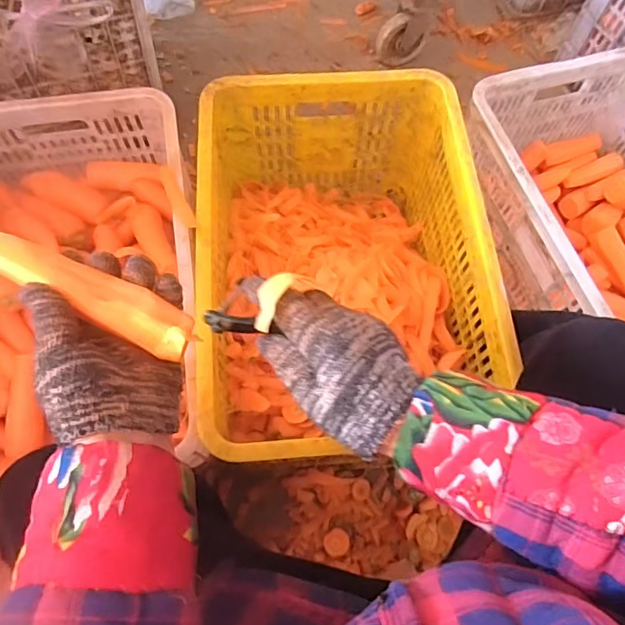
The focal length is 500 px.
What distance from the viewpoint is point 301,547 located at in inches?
29.46

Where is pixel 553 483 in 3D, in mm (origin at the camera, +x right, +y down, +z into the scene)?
(125, 88, 258)

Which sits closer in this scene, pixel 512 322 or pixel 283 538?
pixel 512 322

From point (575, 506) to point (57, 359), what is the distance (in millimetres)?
289

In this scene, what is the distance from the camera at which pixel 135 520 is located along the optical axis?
25.9 centimetres

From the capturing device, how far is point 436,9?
1197 mm

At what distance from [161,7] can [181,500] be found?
123.7 cm

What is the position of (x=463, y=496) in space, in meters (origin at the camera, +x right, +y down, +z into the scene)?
(0.085, 0.103, 0.281)

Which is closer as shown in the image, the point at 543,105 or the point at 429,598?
the point at 429,598

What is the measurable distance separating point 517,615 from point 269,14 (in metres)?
1.29

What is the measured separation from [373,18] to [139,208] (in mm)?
798

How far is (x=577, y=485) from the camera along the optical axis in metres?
0.25

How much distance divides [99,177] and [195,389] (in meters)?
0.43

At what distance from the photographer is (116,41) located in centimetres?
78.8

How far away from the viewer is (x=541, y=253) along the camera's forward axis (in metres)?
0.71

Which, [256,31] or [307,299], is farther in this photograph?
[256,31]

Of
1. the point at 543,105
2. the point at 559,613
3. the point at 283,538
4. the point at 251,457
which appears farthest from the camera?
the point at 543,105

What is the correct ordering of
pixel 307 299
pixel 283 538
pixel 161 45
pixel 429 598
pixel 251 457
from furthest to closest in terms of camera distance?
pixel 161 45 → pixel 283 538 → pixel 251 457 → pixel 307 299 → pixel 429 598

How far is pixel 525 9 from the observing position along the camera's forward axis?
1198 millimetres

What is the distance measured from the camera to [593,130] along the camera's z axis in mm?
952

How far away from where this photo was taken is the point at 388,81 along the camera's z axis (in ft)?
2.38

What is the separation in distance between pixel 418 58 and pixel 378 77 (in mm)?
532

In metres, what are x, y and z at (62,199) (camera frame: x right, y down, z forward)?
(-0.380, -0.172, 0.759)
